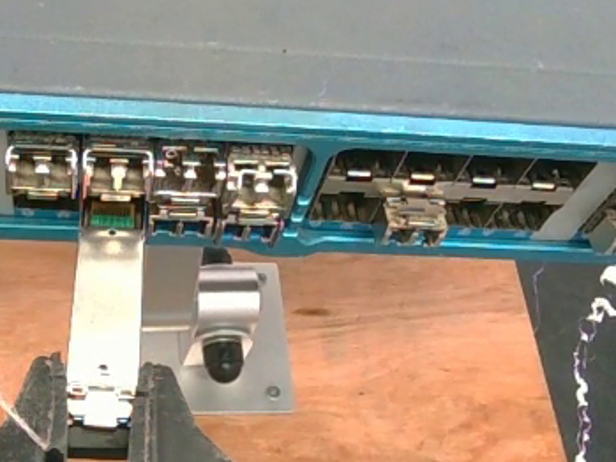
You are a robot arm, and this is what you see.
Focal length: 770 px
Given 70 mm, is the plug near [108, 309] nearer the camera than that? no
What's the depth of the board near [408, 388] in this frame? The board near [408, 388] sits about 486 mm away.
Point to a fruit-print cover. I don't see a fruit-print cover.
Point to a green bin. This photo doesn't show any green bin.
